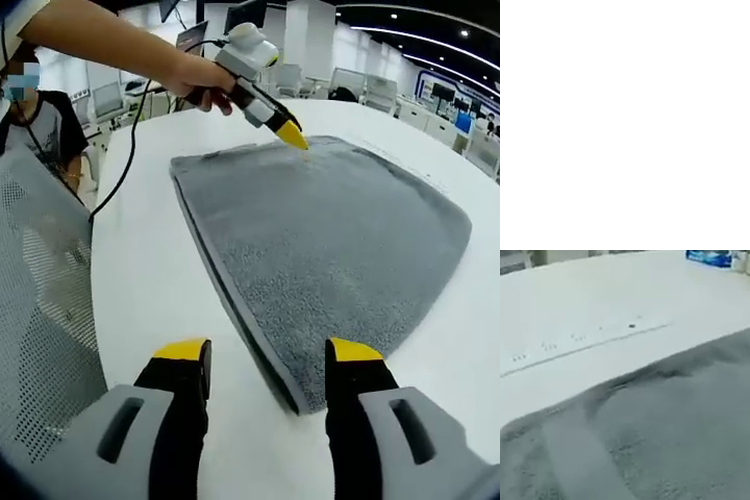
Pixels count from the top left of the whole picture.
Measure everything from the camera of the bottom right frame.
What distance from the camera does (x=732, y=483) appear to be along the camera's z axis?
0.171 meters

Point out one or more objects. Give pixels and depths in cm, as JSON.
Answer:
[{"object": "blue box", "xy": [708, 258], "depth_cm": 77.8}]

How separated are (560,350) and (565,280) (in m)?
0.368

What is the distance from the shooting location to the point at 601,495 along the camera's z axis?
0.567 ft

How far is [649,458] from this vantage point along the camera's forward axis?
19.7cm

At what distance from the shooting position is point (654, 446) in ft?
0.679

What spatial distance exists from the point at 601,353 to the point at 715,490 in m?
0.213

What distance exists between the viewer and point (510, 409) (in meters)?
0.249

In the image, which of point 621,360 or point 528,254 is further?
point 528,254

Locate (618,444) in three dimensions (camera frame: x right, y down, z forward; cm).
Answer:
(-0.6, 5.4, 21.0)

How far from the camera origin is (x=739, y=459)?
0.190m

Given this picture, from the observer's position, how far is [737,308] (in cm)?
46.0

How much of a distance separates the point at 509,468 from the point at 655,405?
0.138 m

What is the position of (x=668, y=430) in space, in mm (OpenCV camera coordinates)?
(36, 46, 220)

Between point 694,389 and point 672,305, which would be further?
point 672,305

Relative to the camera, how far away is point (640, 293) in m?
0.525

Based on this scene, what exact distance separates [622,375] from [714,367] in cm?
10.4

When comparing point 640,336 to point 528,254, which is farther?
point 528,254
